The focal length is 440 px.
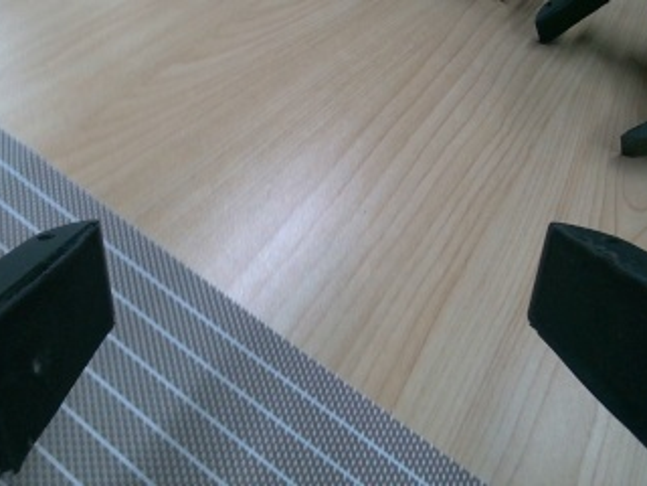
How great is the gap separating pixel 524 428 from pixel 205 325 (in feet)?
0.400

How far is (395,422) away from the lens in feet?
0.509

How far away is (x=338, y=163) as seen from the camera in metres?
0.211

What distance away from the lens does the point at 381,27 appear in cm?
27.2

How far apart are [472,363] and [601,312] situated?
10.2cm

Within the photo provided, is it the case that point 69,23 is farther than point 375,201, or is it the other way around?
point 69,23

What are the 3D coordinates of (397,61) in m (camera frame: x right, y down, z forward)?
(0.042, -0.105, 0.258)

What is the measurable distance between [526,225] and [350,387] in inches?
4.61

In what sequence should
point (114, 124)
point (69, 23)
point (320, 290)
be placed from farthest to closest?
point (69, 23) → point (114, 124) → point (320, 290)

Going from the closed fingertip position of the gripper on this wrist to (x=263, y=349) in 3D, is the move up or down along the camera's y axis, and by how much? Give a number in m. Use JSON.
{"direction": "down", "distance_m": 0.037}

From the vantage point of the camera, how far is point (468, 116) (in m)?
0.244

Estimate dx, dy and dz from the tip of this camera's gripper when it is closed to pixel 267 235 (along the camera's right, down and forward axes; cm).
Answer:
(-2.6, -0.5, 7.2)

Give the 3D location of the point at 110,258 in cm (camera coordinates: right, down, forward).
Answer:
(-8.4, 0.6, 16.6)

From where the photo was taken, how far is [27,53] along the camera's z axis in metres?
0.213

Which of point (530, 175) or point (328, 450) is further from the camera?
point (530, 175)

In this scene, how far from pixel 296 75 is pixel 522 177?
0.422 ft

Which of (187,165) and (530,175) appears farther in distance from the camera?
(530,175)

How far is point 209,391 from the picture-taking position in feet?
0.487

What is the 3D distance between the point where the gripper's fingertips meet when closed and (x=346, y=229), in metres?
0.081

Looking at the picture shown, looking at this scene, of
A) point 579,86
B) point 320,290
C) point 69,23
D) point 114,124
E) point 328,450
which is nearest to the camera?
point 328,450

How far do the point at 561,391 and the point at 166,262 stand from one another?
0.524ft

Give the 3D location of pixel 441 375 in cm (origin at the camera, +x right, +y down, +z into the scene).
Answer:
(4.4, 5.0, 16.7)

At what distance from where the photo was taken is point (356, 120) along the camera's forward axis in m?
0.227

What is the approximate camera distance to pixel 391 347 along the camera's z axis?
16.9 cm

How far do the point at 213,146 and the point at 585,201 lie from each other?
0.185m

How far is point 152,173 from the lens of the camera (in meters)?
0.190

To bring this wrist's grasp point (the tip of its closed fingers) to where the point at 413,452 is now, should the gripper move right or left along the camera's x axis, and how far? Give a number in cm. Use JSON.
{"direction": "right", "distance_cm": 2.8}
